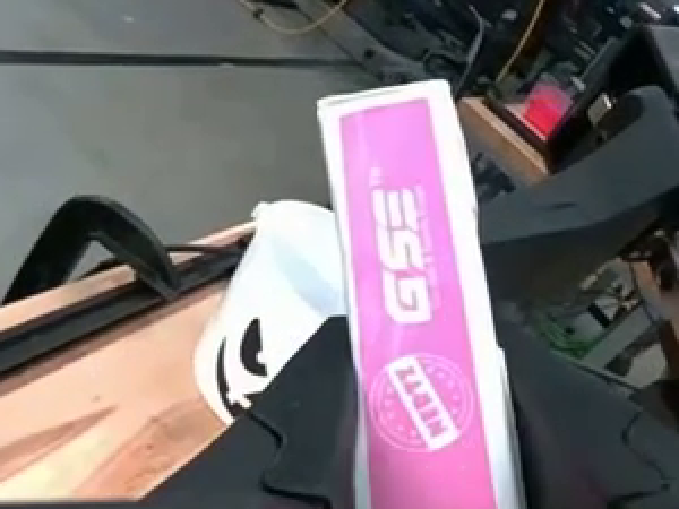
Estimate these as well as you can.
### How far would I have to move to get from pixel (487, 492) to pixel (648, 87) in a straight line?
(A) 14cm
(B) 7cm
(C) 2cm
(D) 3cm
(A)

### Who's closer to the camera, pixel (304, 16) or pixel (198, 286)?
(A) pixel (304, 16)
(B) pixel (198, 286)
(B)

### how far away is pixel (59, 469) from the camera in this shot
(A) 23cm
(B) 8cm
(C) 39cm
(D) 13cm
(C)

